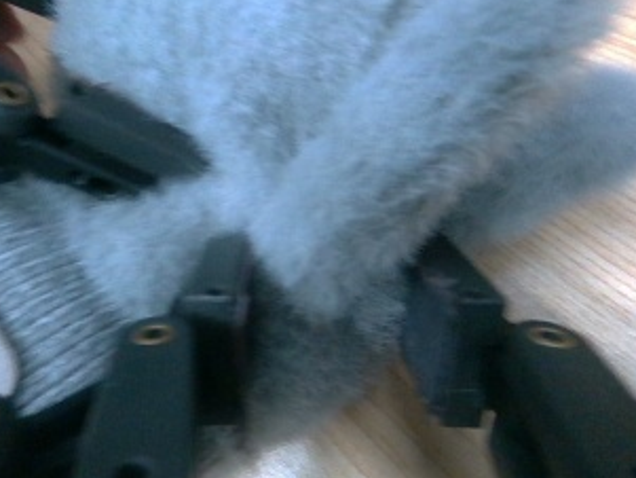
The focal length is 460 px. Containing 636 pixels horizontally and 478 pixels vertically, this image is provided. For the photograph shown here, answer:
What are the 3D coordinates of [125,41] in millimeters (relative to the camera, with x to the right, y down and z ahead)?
(-40, -41, 91)

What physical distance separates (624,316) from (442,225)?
0.158 feet

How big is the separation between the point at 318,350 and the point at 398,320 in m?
0.016

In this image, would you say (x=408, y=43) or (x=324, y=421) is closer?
(x=408, y=43)

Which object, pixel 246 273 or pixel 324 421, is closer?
pixel 246 273

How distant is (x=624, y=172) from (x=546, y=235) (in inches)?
0.86

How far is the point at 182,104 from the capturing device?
0.094m

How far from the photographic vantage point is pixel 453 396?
0.076 meters

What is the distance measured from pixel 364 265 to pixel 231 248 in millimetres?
25

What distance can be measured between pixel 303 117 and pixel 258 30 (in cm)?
2.0

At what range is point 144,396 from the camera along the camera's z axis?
5.5 centimetres

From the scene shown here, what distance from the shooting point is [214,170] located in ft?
0.313

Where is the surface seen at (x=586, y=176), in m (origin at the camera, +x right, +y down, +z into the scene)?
(0.053, -0.012, 0.095)

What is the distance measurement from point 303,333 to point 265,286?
0.44 inches

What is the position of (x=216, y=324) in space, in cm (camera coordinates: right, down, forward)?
(-1.6, 1.3, 7.0)

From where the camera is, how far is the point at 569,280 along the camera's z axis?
0.111 meters

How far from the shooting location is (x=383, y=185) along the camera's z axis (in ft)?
0.258

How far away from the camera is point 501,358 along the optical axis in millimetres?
72

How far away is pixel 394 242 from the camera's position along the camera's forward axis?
8.3 cm

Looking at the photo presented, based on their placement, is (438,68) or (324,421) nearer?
(438,68)

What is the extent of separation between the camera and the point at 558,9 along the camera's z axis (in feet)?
0.246
